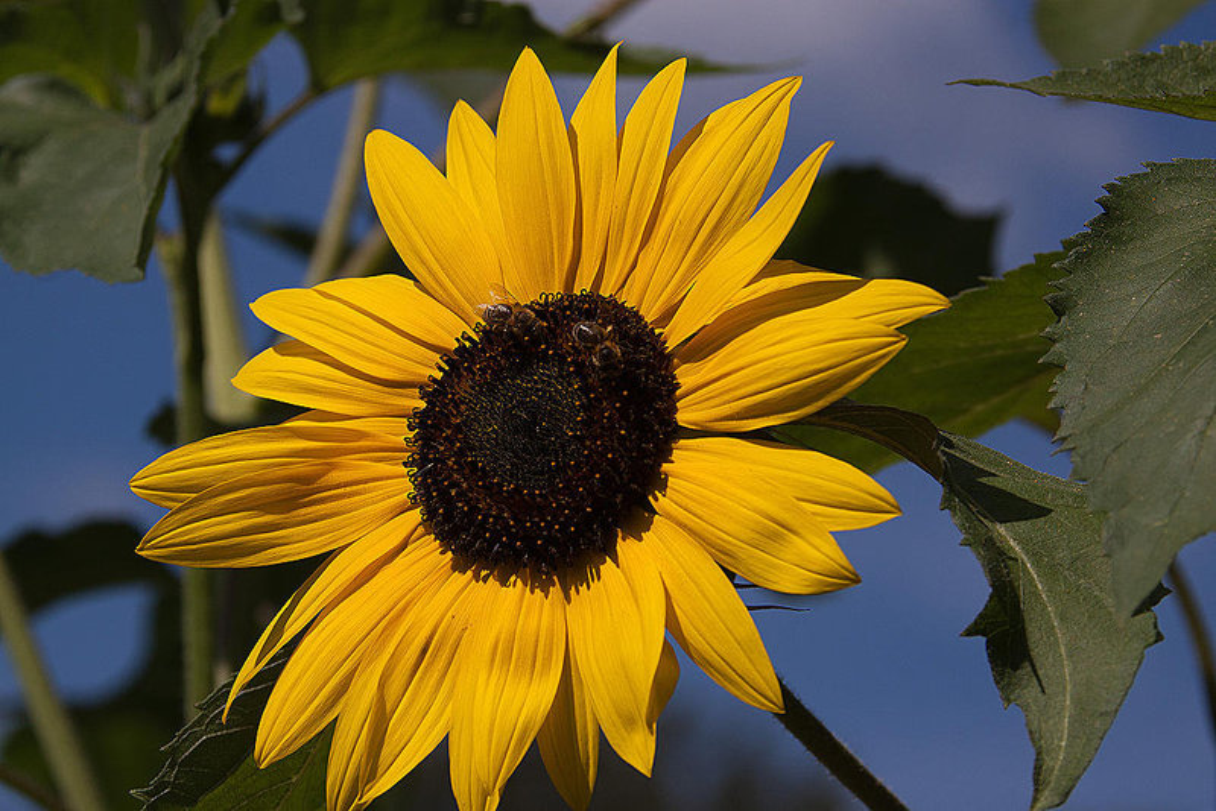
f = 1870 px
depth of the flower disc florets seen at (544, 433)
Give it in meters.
Approximately 0.337 m.
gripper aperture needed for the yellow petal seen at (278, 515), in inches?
Approximately 0.7 in.
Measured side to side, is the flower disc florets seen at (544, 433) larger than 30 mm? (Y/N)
Y.
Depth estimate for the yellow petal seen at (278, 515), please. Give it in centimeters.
Approximately 34.4 cm.
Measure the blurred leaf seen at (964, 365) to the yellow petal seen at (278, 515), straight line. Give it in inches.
Approximately 5.3 in.
